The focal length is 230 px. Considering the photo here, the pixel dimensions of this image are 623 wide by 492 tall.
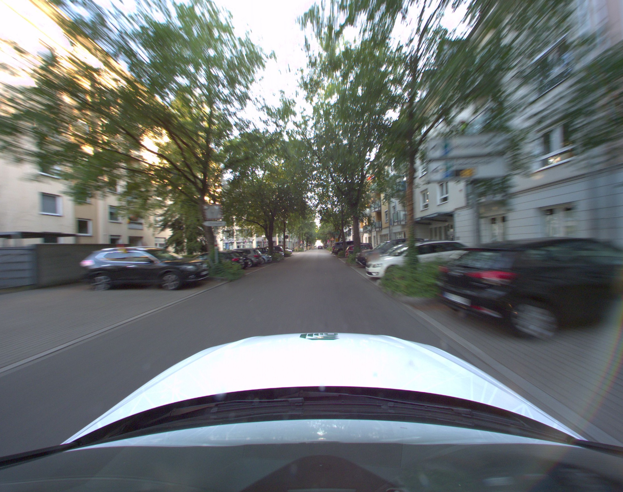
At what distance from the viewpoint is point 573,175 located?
25.9 ft

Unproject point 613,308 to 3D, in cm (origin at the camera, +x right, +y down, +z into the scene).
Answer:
(454, 96, 356)

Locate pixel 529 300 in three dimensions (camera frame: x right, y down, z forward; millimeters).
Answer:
(3228, 833, 3530)

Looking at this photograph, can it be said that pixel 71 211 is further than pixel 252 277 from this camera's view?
Yes

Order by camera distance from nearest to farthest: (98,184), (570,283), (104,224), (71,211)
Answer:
(570,283)
(98,184)
(71,211)
(104,224)

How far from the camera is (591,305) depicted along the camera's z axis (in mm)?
3508

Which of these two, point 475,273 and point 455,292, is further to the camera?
point 455,292

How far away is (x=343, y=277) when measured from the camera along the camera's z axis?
1117 cm

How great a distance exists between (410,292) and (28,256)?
14.0 m

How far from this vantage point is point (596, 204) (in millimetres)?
7363

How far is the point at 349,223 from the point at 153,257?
1210 inches

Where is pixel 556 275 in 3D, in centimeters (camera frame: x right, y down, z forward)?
(370, 47, 359)

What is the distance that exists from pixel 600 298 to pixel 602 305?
12 cm

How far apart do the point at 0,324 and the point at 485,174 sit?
455 inches

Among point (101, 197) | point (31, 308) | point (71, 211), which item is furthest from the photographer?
point (71, 211)

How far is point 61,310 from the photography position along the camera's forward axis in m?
6.19

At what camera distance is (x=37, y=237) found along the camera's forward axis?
13625 millimetres

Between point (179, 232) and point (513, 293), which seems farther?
point (179, 232)

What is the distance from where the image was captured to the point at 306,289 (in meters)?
8.20

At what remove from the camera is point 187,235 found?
897 inches

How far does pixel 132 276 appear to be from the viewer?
914cm

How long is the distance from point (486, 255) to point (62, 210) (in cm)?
2639

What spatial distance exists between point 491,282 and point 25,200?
83.3ft
